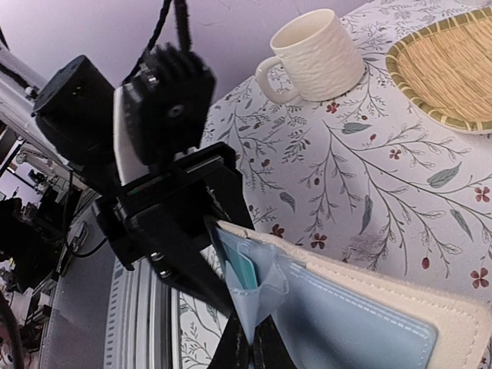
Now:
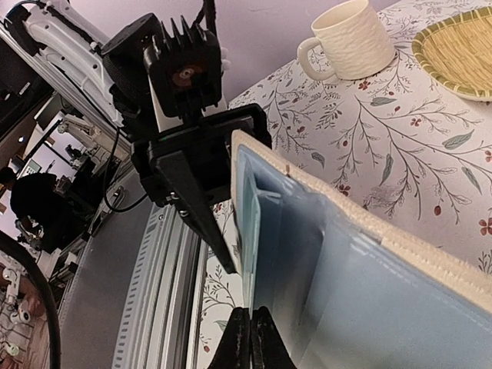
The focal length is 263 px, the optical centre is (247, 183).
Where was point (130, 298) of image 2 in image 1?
[108, 351]
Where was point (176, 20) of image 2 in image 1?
[124, 41]
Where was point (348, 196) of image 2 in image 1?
[324, 248]
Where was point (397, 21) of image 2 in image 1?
[363, 29]
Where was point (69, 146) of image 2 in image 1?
[32, 171]
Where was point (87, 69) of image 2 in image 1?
[25, 117]
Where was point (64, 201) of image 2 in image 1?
[32, 229]
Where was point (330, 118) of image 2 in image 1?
[298, 149]
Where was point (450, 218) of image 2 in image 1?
[440, 271]
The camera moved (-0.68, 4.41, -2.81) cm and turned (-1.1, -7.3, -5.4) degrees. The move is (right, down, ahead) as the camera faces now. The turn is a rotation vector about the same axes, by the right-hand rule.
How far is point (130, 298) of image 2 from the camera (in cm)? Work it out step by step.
In image 1: (108, 351)
Lens distortion: too large to triangulate
Depth by eye ≈ 34.4 cm
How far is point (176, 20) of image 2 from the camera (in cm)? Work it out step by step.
In image 1: (124, 41)
Lens distortion: too large to triangulate
Depth by eye ≈ 49.6 cm
